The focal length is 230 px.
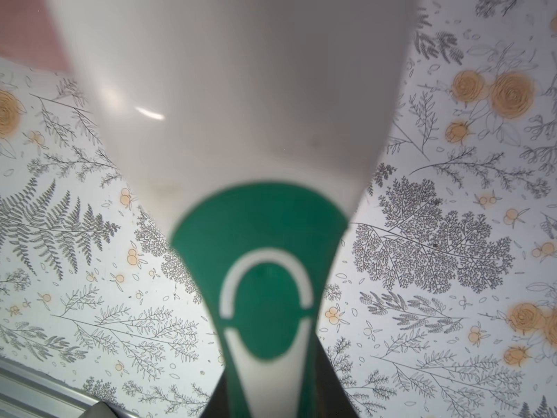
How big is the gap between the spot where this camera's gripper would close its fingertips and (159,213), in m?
0.197

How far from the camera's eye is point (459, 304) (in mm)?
240

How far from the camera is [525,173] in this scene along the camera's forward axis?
0.227 metres

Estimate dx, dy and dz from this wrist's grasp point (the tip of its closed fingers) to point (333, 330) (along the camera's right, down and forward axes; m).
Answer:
(0.058, 0.068, 0.152)

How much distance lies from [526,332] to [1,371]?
0.577 meters

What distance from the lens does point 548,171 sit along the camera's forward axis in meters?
0.226

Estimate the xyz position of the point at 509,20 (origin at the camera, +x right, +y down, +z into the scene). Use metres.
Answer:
(0.209, -0.160, 0.216)

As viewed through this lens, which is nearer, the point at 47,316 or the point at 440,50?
the point at 440,50

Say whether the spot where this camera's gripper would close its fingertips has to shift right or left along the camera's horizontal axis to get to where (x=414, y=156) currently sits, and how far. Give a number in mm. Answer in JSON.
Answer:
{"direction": "right", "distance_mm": 132}

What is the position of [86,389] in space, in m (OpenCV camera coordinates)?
(-0.220, 0.193, 0.262)

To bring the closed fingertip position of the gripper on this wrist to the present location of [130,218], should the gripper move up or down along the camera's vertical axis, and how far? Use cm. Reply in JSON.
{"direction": "up", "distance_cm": 4.2}

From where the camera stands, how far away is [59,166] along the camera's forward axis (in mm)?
242

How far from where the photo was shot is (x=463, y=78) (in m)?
0.222

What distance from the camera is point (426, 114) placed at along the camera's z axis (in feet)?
0.740

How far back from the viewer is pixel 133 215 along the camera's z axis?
243mm

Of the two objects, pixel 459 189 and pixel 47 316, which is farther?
pixel 47 316

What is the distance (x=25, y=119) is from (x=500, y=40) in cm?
46.9

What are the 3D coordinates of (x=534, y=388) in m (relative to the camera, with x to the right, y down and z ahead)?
(0.266, 0.174, 0.244)

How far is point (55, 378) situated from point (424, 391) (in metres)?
0.412

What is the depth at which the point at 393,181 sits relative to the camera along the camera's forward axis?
232 millimetres

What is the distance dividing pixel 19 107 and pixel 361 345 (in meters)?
0.424

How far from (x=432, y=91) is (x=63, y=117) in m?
0.367

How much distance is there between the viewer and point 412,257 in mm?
237

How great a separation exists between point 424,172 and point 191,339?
0.954ft
